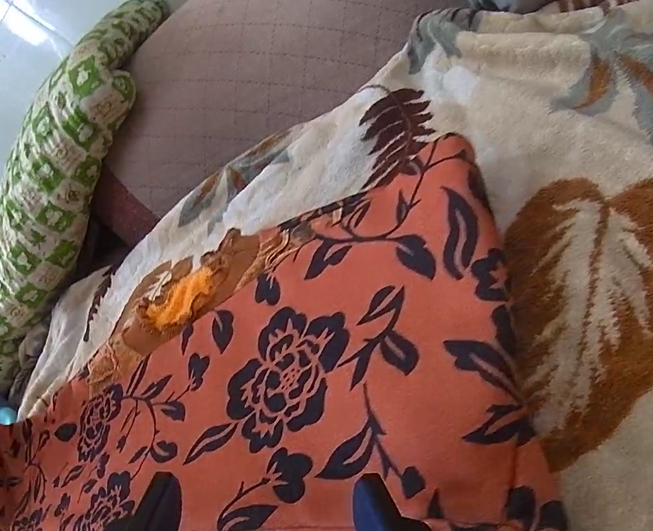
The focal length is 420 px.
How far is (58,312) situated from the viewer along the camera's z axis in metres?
0.48

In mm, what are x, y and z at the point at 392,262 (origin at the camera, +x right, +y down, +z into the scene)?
(30, -2, 192)

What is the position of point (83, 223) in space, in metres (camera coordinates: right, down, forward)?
(-0.300, -0.067, 0.473)

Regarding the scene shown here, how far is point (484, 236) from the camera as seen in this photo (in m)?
0.16

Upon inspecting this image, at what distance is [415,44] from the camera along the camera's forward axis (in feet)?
1.04

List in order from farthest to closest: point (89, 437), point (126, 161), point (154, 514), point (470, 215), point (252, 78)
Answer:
point (126, 161)
point (252, 78)
point (89, 437)
point (470, 215)
point (154, 514)

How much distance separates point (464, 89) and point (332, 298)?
0.19 meters

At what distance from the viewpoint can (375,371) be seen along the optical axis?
0.16 metres

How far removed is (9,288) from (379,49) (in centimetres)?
52.9

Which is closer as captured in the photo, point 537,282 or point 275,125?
point 537,282

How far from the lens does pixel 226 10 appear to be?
402 millimetres

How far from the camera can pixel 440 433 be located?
0.415 ft

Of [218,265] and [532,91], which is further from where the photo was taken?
[218,265]

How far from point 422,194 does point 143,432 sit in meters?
0.22

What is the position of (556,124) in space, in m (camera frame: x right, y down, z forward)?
(0.128, -0.085, 0.203)

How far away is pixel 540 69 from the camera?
23.4 cm

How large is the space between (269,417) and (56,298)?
46.9 cm

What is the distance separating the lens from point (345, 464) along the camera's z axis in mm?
149

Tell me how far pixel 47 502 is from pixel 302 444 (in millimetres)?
266

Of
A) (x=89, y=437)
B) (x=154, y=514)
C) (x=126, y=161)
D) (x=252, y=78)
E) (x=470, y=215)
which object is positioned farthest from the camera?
(x=126, y=161)

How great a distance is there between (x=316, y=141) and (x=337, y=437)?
0.25 metres

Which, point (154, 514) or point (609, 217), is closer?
point (154, 514)

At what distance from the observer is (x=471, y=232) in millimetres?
166
